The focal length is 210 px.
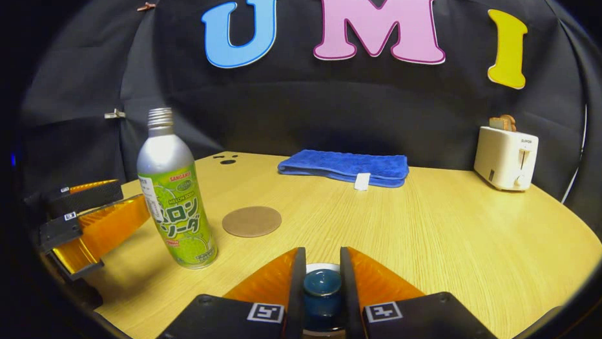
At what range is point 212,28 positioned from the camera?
1.766ft

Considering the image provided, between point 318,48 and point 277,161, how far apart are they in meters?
0.456

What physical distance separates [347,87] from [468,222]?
51.7 centimetres

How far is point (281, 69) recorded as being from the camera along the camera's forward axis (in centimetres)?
59.0

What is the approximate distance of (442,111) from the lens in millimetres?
504

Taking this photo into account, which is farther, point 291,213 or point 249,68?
point 249,68

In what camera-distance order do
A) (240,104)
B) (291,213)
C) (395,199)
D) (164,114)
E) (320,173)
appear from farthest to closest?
1. (240,104)
2. (320,173)
3. (395,199)
4. (291,213)
5. (164,114)

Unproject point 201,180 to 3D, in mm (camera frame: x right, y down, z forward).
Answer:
(-295, 40, 561)

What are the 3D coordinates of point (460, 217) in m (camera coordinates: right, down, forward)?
(0.298, 0.109, 0.297)

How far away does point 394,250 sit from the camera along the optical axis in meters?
0.246

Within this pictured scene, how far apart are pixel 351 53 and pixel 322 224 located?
0.522m

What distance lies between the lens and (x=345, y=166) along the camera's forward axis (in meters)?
0.608

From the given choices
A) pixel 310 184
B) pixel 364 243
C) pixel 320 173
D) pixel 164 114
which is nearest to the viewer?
pixel 164 114

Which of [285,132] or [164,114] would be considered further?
[285,132]

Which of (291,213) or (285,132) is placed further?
(285,132)

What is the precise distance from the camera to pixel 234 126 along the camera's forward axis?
77.0 centimetres

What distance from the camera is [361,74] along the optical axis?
53.1cm

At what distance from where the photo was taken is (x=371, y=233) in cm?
29.6

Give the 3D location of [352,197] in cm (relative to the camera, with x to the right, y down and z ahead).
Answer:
(11.2, 7.1, 44.2)

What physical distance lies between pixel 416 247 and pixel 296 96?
0.581 meters

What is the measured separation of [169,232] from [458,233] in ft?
1.310

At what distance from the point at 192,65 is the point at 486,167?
3.660 ft

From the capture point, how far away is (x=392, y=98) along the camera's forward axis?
54.1cm
